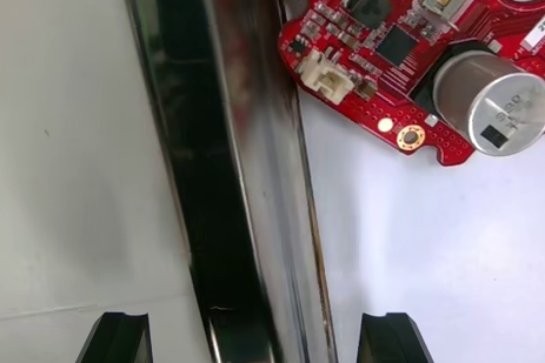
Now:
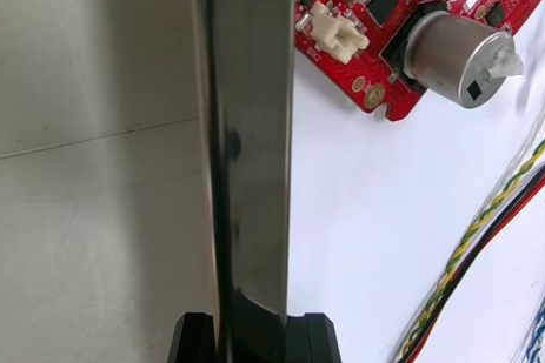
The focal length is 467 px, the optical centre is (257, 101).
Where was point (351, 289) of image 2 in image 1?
out of view
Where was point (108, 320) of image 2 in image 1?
out of view
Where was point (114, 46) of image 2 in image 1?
out of view
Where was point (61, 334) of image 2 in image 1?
out of view
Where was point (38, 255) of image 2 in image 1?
out of view
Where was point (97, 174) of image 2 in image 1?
out of view
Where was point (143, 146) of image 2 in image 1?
out of view
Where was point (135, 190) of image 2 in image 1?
out of view
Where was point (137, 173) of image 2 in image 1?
out of view
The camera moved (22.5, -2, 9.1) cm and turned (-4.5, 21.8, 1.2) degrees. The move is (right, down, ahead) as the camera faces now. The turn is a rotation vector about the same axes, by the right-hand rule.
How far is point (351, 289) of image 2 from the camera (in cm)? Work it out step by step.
In image 1: out of view, so can't triangulate
Depth by eye ≈ 17.4 cm
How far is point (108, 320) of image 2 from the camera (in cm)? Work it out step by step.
In image 1: out of view, so can't triangulate
Depth by eye ≈ 12.4 cm
